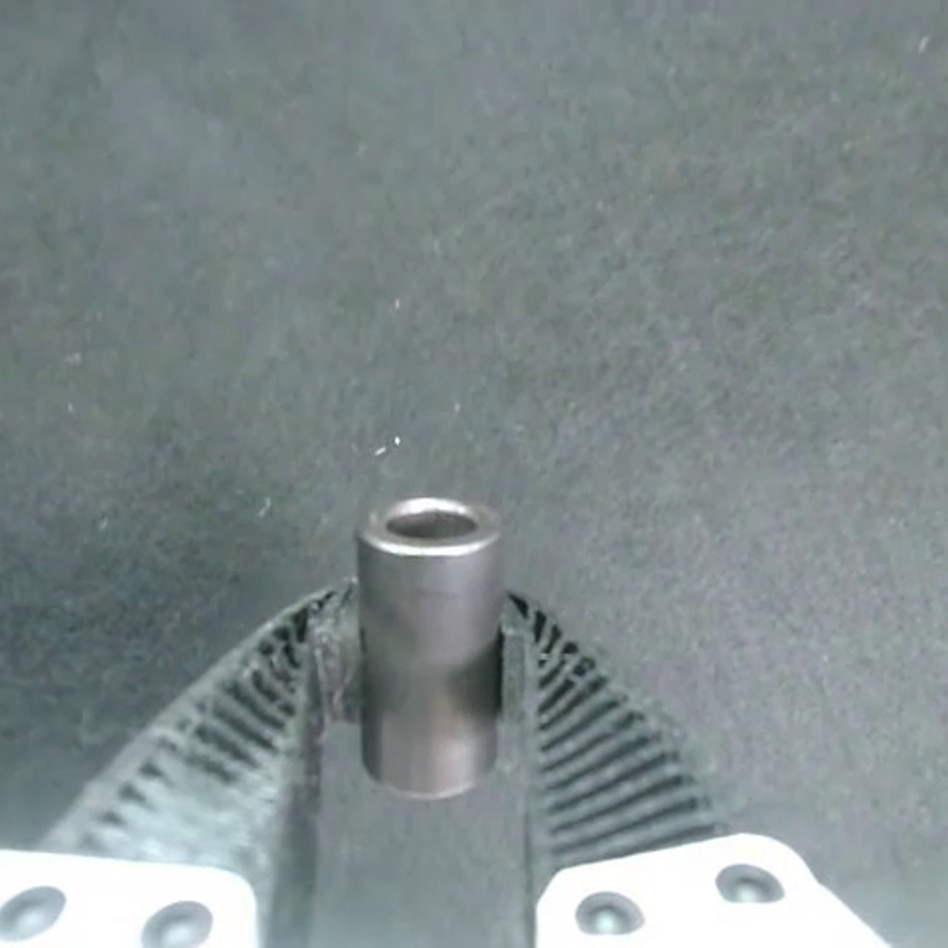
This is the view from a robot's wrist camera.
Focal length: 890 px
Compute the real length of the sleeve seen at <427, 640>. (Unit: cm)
Around 4.1 cm.
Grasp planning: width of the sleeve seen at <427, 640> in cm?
Around 1.8 cm.
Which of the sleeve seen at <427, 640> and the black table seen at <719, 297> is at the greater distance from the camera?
The black table.
